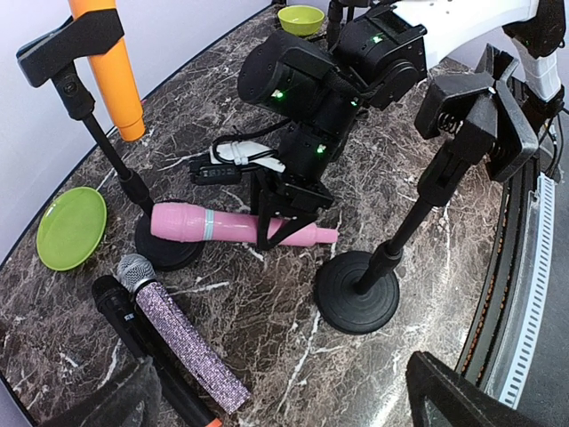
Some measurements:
The camera is separated from the spot at (261,57) by 23.4 cm.
The camera sees the spot at (31,79) at a depth of 14.7 cm.
The spot at (114,196) has a depth from the camera of 46.1 cm.
The spot at (202,383) has a depth from the camera of 30.1 cm.
In this image, the depth of the spot at (399,45) is roughly 21.7 cm.
A straight line from the spot at (393,406) to the spot at (114,196) would be 51.5 cm long.
The z-distance from the camera to the spot at (393,406) is 30.1 cm.
